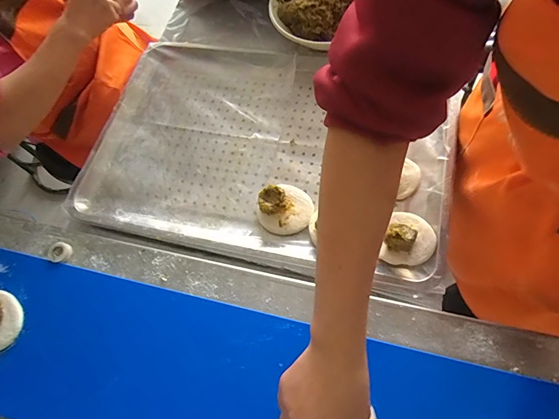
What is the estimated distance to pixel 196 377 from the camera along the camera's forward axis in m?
0.448

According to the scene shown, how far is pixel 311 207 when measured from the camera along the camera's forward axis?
542mm

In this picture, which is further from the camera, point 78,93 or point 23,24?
point 78,93

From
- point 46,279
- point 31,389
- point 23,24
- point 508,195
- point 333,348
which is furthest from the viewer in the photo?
point 23,24

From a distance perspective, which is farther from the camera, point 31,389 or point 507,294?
point 507,294

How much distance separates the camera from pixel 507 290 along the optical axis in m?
0.525

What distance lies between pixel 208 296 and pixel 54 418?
0.231m

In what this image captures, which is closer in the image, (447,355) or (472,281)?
(447,355)

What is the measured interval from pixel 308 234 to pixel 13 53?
1.829 ft

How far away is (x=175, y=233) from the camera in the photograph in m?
0.537

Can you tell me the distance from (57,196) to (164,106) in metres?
0.984

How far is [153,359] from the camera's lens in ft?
1.519

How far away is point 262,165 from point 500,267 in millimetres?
385

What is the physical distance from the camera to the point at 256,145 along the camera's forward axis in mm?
608

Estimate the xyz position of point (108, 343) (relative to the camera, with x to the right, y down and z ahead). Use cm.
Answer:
(-22.6, 17.8, 47.6)

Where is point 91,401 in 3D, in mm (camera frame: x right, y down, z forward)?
(-233, 238, 447)

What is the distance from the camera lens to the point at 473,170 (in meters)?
0.475

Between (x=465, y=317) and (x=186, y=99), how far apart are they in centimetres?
57.1

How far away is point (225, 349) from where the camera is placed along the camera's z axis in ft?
1.490

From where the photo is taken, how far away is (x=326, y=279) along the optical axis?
12.54 inches

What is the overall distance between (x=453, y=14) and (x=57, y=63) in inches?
21.94

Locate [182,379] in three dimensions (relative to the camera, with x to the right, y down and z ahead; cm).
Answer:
(-12.2, 21.4, 45.0)

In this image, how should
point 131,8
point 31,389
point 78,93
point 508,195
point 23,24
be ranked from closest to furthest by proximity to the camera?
point 508,195, point 31,389, point 23,24, point 131,8, point 78,93
